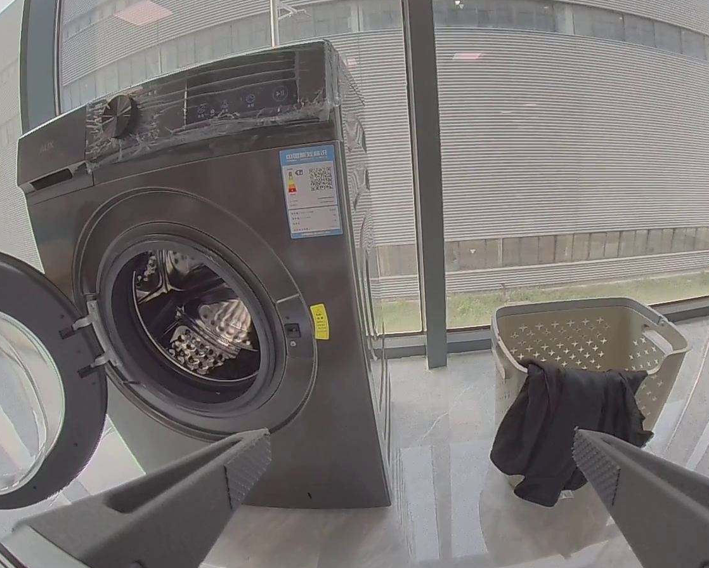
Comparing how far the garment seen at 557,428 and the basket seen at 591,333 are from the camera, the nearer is the garment.
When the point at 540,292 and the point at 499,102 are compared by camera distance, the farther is the point at 540,292.
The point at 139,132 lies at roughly 388mm from the camera.
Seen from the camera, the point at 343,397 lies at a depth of 519mm.
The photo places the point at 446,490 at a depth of 659mm.
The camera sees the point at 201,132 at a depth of 380mm.
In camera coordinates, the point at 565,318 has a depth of 677mm.
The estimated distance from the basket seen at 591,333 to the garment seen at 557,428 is 356mm.
